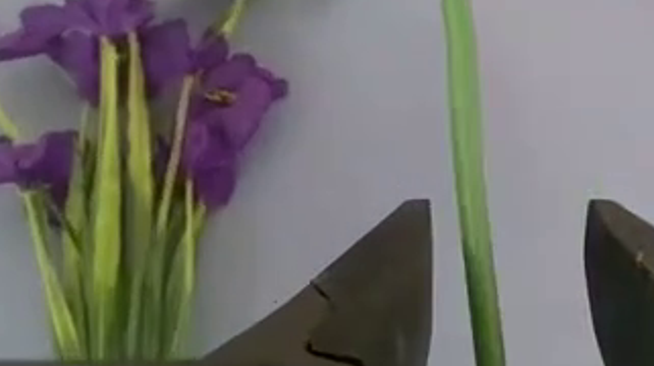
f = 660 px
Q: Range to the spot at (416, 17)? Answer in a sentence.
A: I'd say 29.5 cm.
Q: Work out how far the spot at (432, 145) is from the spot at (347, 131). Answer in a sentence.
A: That's roughly 3.6 cm.
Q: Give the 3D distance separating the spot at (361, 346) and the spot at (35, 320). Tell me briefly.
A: Best guess: 22.4 cm.
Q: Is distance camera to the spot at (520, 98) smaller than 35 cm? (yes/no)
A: Yes
